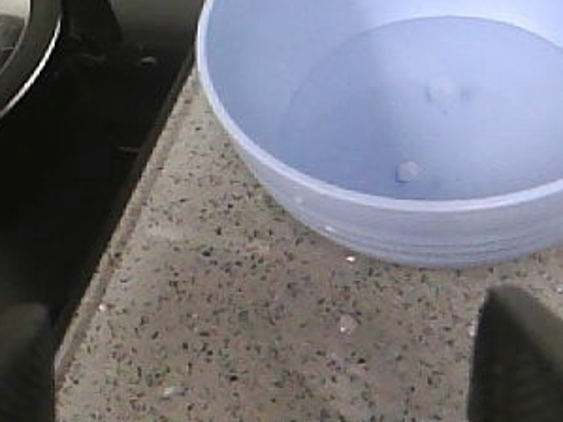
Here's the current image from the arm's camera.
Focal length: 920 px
**is pixel (x=260, y=372) closer than 46 centimetres to the camera
Reply YES or NO.**
YES

**is pixel (x=302, y=53) closer than 17 centimetres to the camera
Reply YES or NO.**
NO

**is pixel (x=223, y=151) closer than 60 centimetres to the camera
Reply YES or NO.**
YES

**is pixel (x=193, y=49) closer than 22 centimetres to the camera
Reply YES or NO.**
NO

